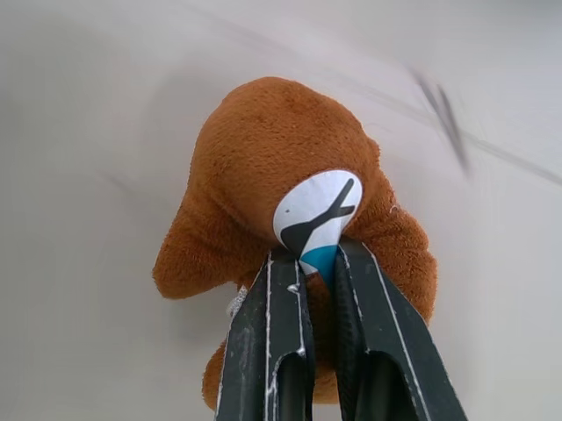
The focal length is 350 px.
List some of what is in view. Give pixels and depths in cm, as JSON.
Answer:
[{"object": "brown toy", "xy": [291, 174], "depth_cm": 7.9}]

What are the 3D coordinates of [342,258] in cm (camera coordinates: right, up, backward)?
(1.5, -1.1, -7.9)

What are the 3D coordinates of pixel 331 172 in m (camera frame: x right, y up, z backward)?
(0.013, 0.009, -0.080)

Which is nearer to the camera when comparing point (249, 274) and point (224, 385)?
point (224, 385)

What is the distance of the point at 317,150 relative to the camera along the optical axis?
0.267 ft

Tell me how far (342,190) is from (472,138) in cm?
17.2

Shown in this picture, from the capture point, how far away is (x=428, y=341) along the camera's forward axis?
0.062 metres

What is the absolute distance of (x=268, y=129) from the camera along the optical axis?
84mm

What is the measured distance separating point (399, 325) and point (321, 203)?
1.20 inches

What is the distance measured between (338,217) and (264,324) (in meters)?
0.031

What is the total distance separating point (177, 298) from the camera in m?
0.108

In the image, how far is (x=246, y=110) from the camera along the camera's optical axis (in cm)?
8.7

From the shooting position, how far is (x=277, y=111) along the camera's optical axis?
86 mm

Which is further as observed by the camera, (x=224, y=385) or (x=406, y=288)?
(x=406, y=288)

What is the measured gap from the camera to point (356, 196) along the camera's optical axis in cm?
8.4

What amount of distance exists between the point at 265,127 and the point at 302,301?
0.042m

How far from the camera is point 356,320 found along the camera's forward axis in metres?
0.065
